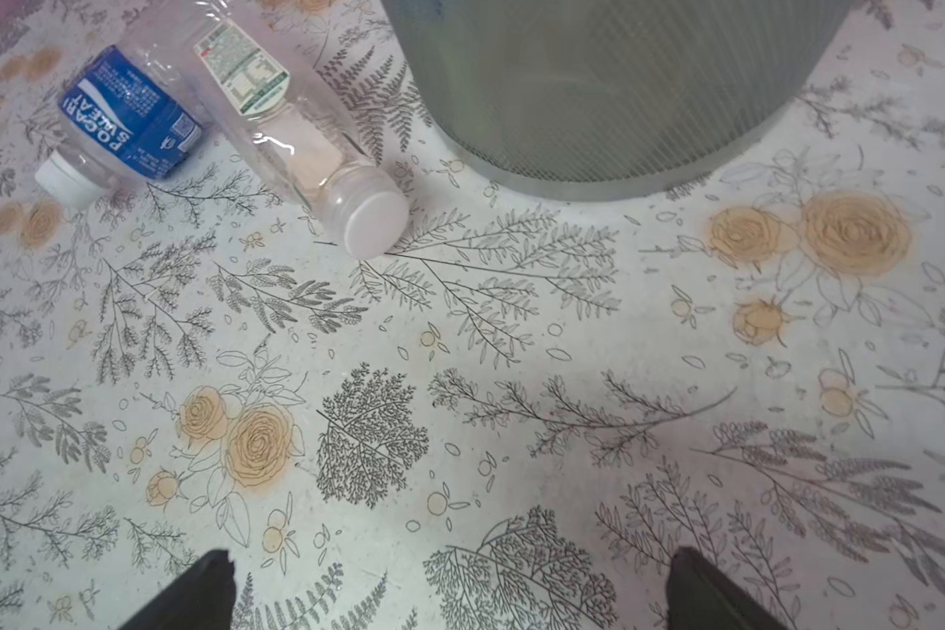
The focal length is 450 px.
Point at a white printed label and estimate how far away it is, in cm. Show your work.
Location: (252, 79)
Edges: (221, 87), (264, 51)
Size in pixels = √((264 − 221)² + (87 − 51)²) = 56 px
True size ≈ 2.9 cm
Depth = focal length × true size / size in pixels = 450 × 2.9 / 56 = 23.3 cm
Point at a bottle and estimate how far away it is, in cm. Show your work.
Location: (279, 113)
Edges: (239, 153), (320, 79)
Size in pixels = √((320 − 239)² + (153 − 79)²) = 110 px
True size ≈ 5.5 cm
Depth = focal length × true size / size in pixels = 450 × 5.5 / 110 = 22.5 cm
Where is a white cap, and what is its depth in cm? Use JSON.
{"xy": [67, 185], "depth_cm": 27.3}
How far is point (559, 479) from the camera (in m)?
0.188
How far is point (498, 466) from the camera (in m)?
0.195
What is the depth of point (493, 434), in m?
0.200
